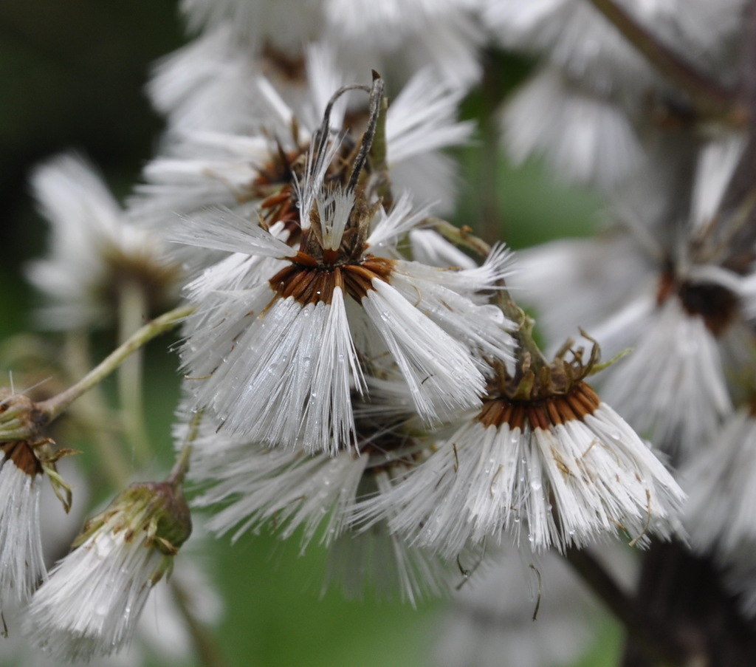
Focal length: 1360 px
Input: Where along the depth axis is the wilted flower head at (536,471), counting from the camera? Use m.
Output: 0.099 m
Input: the camera and the drooping flower head at (333,309) less than 0.04 m apart?
Output: no
Input: What's the distance to the brown flower center at (540,409) from the camera position? Use m.
Output: 0.101 m
Input: Would you say the surface at (751,118) or the orange-brown disc of florets at (327,278) is farther from the camera?
Output: the surface at (751,118)
Input: Does the surface at (352,43) appear deeper in the image than the surface at (240,363)?
Output: yes
Input: Let me know the depth of the dandelion-like seed head at (111,572). Use m.
Output: 0.101 m
Input: the depth at the surface at (286,352)? Use m.
Output: 0.095 m
Input: How far is it from the wilted flower head at (536,471) over to the brown flower center at (540,409)? Use m.
Output: 0.005 m
